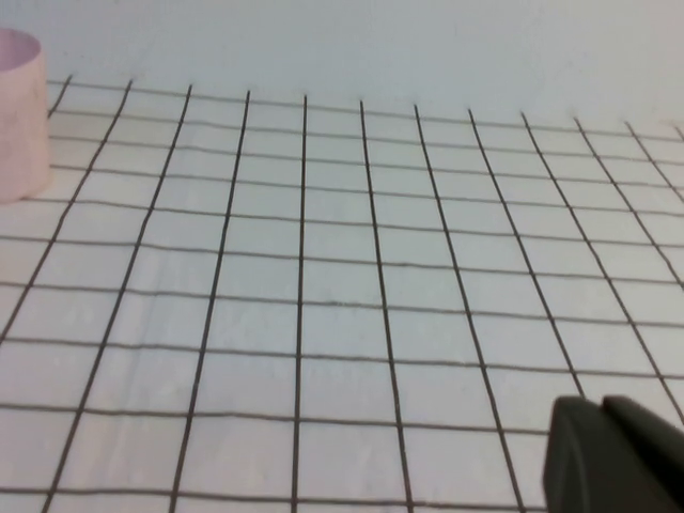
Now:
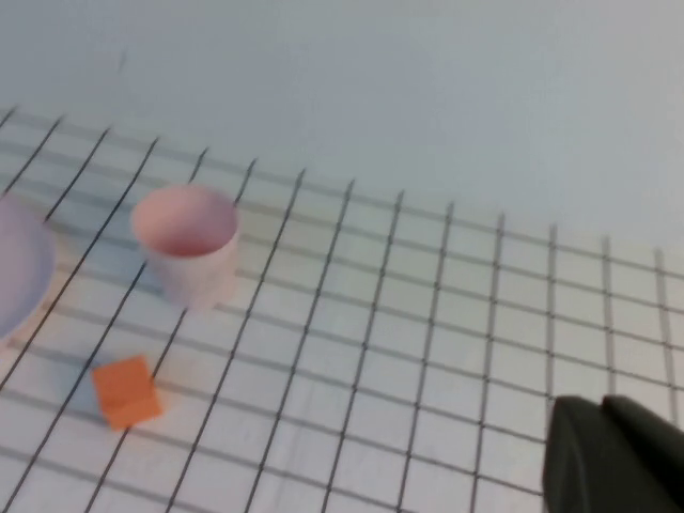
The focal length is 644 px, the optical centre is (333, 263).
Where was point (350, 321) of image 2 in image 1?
[206, 196]
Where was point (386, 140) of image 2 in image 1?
[220, 24]
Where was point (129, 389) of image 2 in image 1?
out of view
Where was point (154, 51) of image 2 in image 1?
out of view
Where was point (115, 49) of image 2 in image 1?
out of view
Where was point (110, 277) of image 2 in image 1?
out of view
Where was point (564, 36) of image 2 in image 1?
out of view
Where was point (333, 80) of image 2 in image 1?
out of view
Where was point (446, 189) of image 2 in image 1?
[298, 82]
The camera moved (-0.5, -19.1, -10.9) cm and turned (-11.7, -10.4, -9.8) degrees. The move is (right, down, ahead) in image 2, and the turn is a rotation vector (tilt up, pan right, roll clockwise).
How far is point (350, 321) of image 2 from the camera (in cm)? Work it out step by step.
Match in image 1: (206, 196)
Lens distortion: small
Corrected for the turn = (206, 196) rotated by (11.7, 10.4, 9.8) degrees = (346, 49)
Shift in y = 49 - 321 = -272 px
Pixels from centre = 49 - 263 = -214 px
Depth = (focal length * move down - pixels from centre * move ahead) / shift = (644 * (-19.1) - (-214) * (-10.9)) / (-272) = (-12300.4 - 2332.6) / (-272) = -14633 / (-272) = 53.8 cm
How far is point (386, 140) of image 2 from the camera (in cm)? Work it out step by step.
Match in image 1: (220, 24)
Lens distortion: small
Corrected for the turn = (220, 24) rotated by (11.7, 10.4, 9.8) degrees = (390, -144)
Shift in y = -144 - 140 = -284 px
Pixels from centre = -144 - 263 = -407 px
Depth = (focal length * move down - pixels from centre * move ahead) / shift = (644 * (-19.1) - (-407) * (-10.9)) / (-284) = (-12300.4 - 4436.3) / (-284) = -16736.7 / (-284) = 58.9 cm
